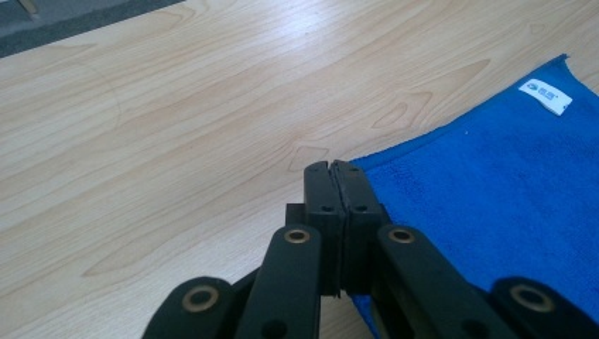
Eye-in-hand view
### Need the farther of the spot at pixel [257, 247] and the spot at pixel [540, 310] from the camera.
the spot at pixel [257, 247]

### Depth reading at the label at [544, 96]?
23.9 centimetres

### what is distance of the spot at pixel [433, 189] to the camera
19.6 centimetres

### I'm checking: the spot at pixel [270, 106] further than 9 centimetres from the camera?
yes

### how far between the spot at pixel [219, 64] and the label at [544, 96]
25.5 centimetres

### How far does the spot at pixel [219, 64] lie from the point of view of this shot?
23.5 centimetres

